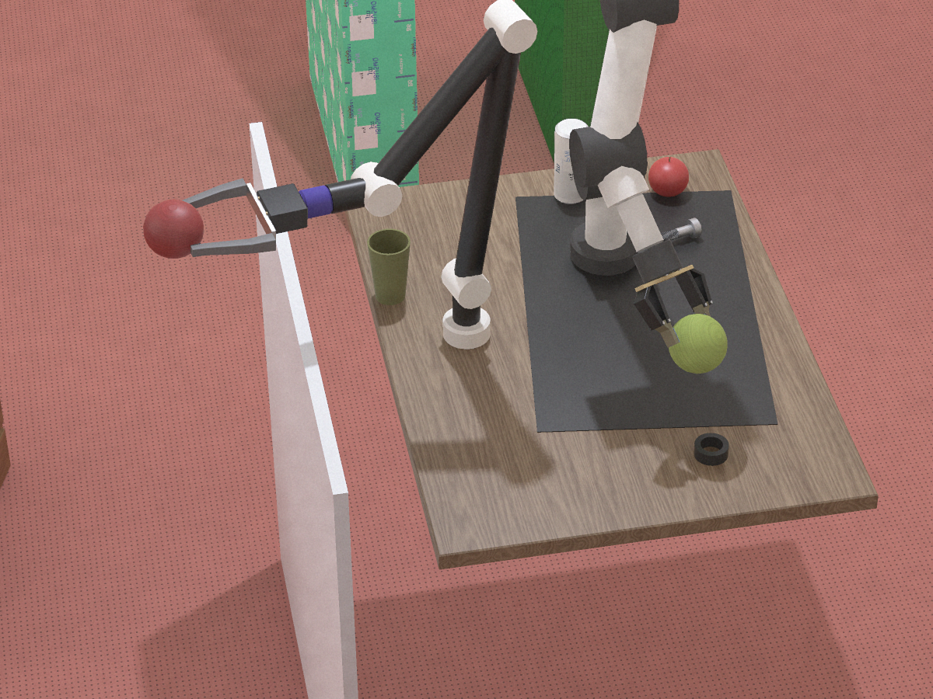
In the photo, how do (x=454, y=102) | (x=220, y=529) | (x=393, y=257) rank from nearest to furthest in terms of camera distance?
(x=454, y=102) → (x=393, y=257) → (x=220, y=529)

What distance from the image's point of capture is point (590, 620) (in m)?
4.584

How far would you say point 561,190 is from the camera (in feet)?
13.650

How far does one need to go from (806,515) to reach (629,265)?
1.866 feet

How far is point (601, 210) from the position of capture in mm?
3981

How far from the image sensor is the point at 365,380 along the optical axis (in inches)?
200.19

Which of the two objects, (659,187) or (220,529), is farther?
(220,529)

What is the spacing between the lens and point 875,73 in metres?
5.888

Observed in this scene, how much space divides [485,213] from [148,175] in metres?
1.974

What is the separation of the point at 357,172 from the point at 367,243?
29.8 cm

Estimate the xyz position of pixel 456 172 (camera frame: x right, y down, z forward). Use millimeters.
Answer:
(-21, -379, 5610)

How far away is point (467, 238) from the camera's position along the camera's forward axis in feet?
12.458

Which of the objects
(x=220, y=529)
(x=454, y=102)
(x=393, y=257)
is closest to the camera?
(x=454, y=102)

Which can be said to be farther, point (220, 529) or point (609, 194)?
point (220, 529)

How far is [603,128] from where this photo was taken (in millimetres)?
3666

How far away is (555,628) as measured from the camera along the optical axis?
4.568 meters

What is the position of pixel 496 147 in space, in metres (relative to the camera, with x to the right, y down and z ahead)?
(0.042, -0.285, 3.707)

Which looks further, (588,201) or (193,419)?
(193,419)

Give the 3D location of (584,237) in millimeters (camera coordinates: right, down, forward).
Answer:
(182, -173, 4053)

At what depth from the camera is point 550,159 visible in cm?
564.3

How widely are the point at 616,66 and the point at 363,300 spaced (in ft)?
5.594

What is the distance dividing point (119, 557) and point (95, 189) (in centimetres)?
112.6

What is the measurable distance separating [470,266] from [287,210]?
1.164 feet
